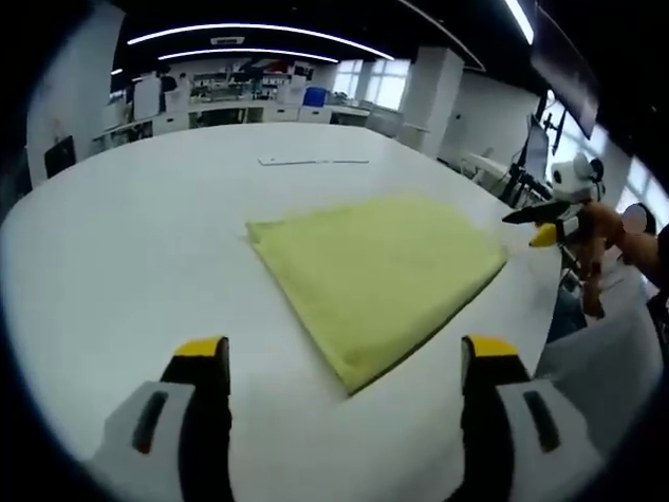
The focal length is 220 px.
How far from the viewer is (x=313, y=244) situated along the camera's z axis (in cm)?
26.3

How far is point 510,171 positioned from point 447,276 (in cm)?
85.0

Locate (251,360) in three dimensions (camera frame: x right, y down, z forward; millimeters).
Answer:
(-65, 84, 148)

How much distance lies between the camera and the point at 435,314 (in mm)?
210

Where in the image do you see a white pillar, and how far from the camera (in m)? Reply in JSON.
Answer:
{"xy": [428, 98], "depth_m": 3.174}

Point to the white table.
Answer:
[132, 262]

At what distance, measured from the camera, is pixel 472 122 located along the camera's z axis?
3388mm

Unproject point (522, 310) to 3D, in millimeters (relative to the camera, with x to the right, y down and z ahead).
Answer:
(268, 87, 226)

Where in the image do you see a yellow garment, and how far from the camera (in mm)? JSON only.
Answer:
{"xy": [381, 275], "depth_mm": 244}

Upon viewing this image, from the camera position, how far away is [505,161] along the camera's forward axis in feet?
10.161

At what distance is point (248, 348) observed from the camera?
15.6cm

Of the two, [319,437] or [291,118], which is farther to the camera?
[291,118]

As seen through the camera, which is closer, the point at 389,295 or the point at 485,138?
the point at 389,295

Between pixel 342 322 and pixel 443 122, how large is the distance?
469.8 centimetres

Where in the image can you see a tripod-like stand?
(534, 156)

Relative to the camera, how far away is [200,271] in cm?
20.5

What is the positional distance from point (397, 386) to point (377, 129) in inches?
113.62

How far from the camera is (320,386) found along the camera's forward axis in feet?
0.468

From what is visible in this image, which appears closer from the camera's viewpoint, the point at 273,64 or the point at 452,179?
the point at 452,179

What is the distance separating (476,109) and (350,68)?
3936mm

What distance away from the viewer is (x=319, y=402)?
0.435ft
